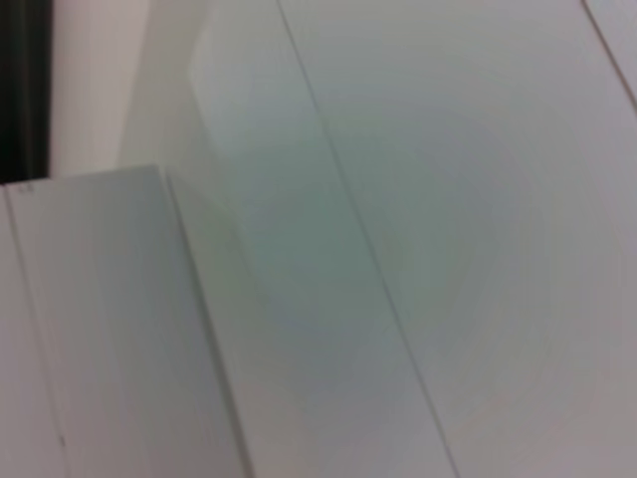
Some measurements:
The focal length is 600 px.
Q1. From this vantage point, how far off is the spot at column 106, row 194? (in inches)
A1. About 56.8 inches

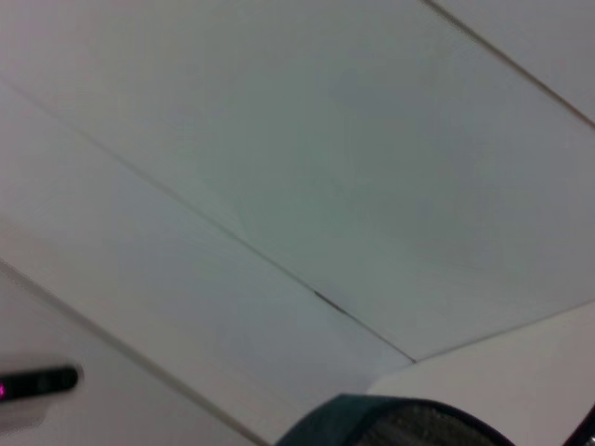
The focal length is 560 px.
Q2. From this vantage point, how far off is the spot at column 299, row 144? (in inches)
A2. About 17.9 inches

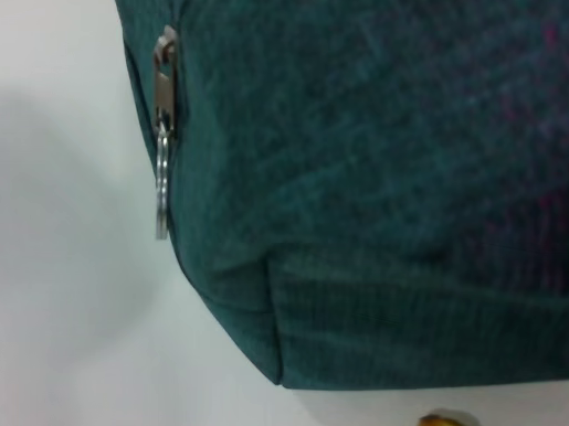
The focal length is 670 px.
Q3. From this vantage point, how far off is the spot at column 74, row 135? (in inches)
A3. About 11.1 inches

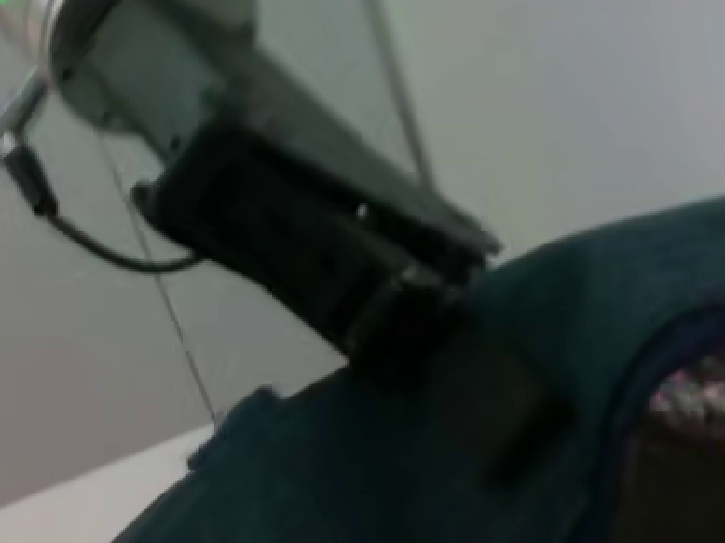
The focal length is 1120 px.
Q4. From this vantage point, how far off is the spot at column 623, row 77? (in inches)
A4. About 29.0 inches

